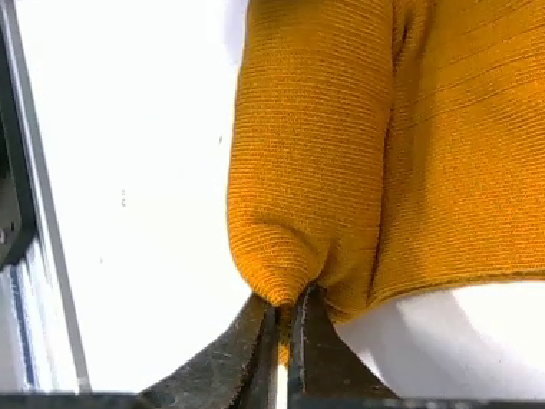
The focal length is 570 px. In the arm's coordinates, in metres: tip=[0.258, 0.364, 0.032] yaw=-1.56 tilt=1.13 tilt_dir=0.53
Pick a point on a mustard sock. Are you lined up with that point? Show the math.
Mustard sock: at (485, 98)
Spot straight below the gripper: (344, 289)
Gap right in the picture ≈ 0.047 m
Gap up in the picture ≈ 0.045 m
Picture right, in the arm's axes = (cos(yaw), sin(yaw)) = (cos(-1.56), sin(-1.56)) = (0.011, -1.000)
Picture up, in the arm's axes = (-sin(yaw), cos(yaw)) = (1.000, 0.011)
Move = gap right × picture right + gap up × picture up = 0.047 × (0.011, -1.000) + 0.045 × (1.000, 0.011) = (0.046, -0.047) m
Target = tip + move = (0.258, 0.364) + (0.046, -0.047) = (0.304, 0.317) m
Length of the move = √(0.046² + (-0.047)²) = 0.066 m
Lined up (within 0.02 m)? 0.066 ≥ 0.02, so no
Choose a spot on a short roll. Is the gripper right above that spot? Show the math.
Short roll: at (310, 141)
Spot straight below the gripper: (344, 289)
Gap right in the picture ≈ 0.019 m (as if seen from straight overhead; perspective puts the point's pixel left of the landing spot)
Gap up in the picture ≈ 0.037 m
Picture right, in the arm's axes = (cos(yaw), sin(yaw)) = (cos(-1.56), sin(-1.56)) = (0.011, -1.000)
Picture up, in the arm's axes = (-sin(yaw), cos(yaw)) = (1.000, 0.011)
Move = gap right × picture right + gap up × picture up = 0.019 × (0.011, -1.000) + 0.037 × (1.000, 0.011) = (0.037, -0.019) m
Target = tip + move = (0.258, 0.364) + (0.037, -0.019) = (0.295, 0.345) m
Length of the move = √(0.037² + (-0.019)²) = 0.042 m
Lined up (within 0.02 m)? 0.042 ≥ 0.02, so no
